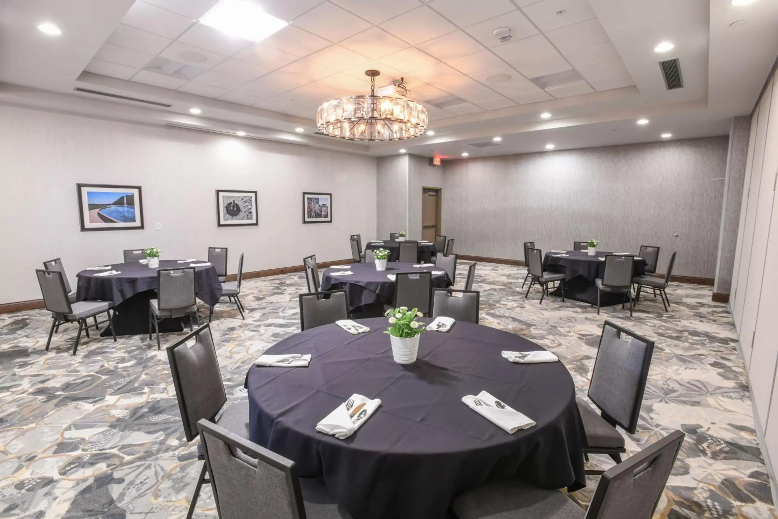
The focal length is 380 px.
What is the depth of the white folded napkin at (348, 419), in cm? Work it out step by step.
Edges: (331, 435), (377, 398)
Real size: about 23.6 cm
Size in pixels = sqrt((377 - 331)^2 + (435 - 398)^2) = 59 px
Distance = focal length * real size / size in pixels = 380 * 23.6 / 59 = 152.0 cm
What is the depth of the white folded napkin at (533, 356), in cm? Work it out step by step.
Edges: (502, 357), (557, 356)
Real size: about 30.7 cm
Size in pixels = sqrt((557 - 502)^2 + (357 - 356)^2) = 55 px
Distance = focal length * real size / size in pixels = 380 * 30.7 / 55 = 212.1 cm
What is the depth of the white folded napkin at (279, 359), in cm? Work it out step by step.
Edges: (255, 360), (310, 360)
Real size: about 30.2 cm
Size in pixels = 310 - 255 = 55 px
Distance = focal length * real size / size in pixels = 380 * 30.2 / 55 = 208.7 cm
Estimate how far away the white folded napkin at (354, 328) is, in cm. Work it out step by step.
Edges: (337, 320), (365, 332)
Real size: about 21.5 cm
Size in pixels = sqrt((365 - 337)^2 + (332 - 320)^2) = 30 px
Distance = focal length * real size / size in pixels = 380 * 21.5 / 30 = 272.3 cm
